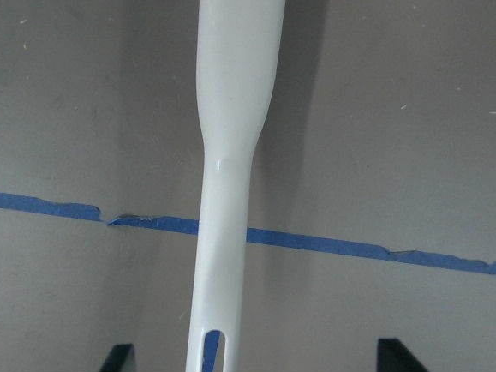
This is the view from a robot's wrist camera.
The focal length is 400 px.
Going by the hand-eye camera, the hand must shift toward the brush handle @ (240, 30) up.
